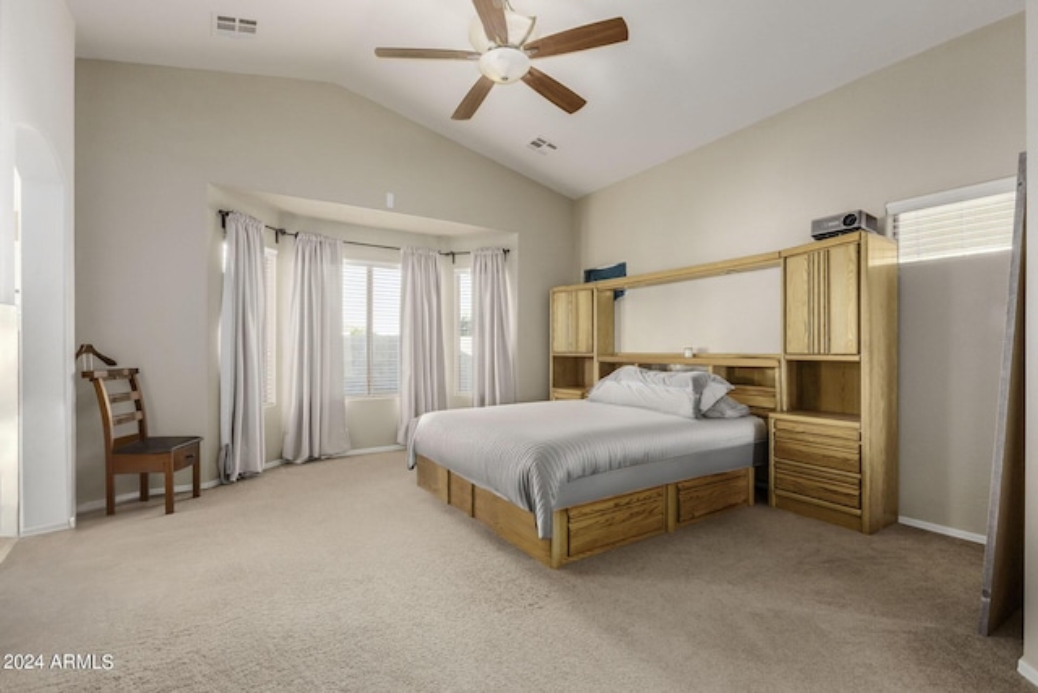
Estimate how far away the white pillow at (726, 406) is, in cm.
363.9
